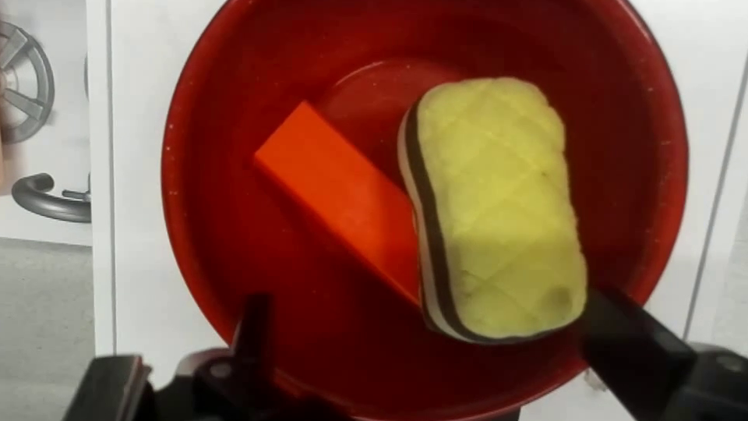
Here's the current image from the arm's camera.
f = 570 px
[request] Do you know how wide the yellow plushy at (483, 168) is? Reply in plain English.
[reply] The yellow plushy at (483, 168) measures 0.047 meters across.
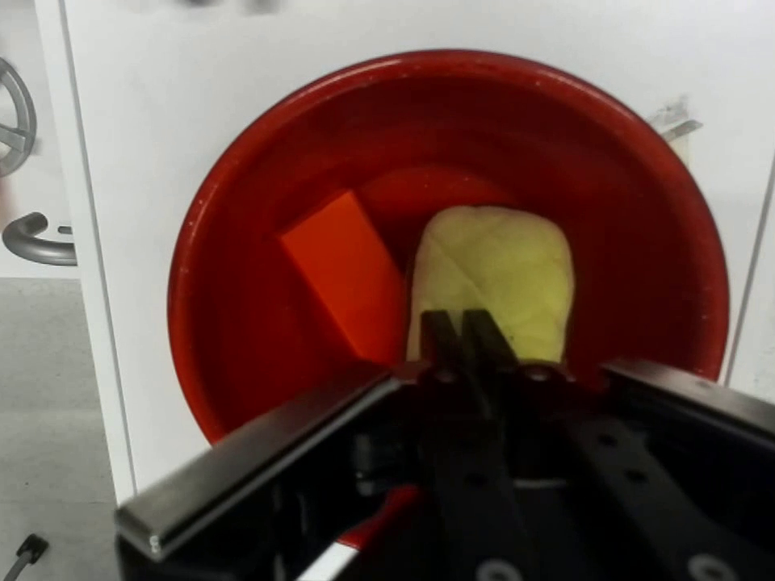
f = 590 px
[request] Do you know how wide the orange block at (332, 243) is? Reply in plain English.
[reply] The orange block at (332, 243) measures 0.029 meters across.
